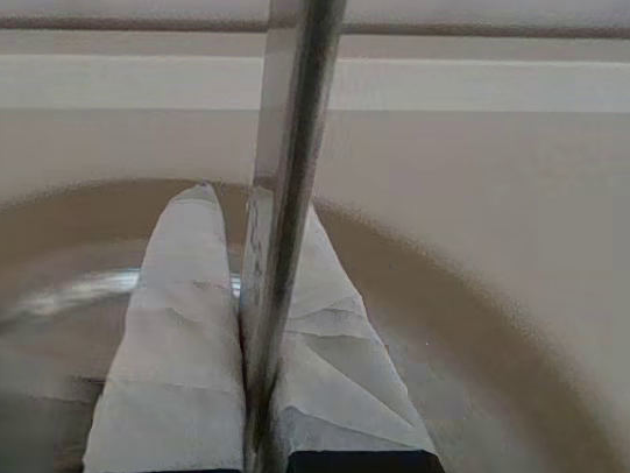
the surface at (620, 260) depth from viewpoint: 33.1 centimeters
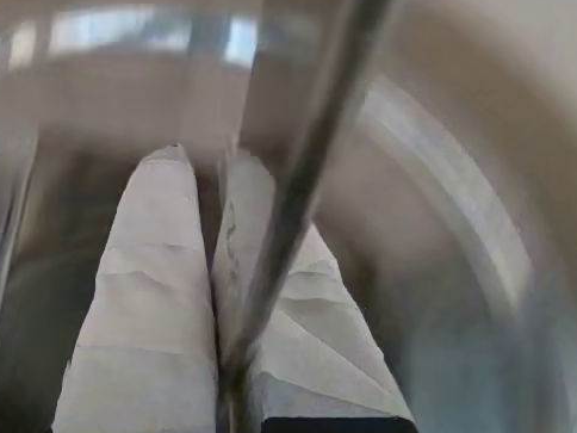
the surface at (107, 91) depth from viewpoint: 26.0 centimeters
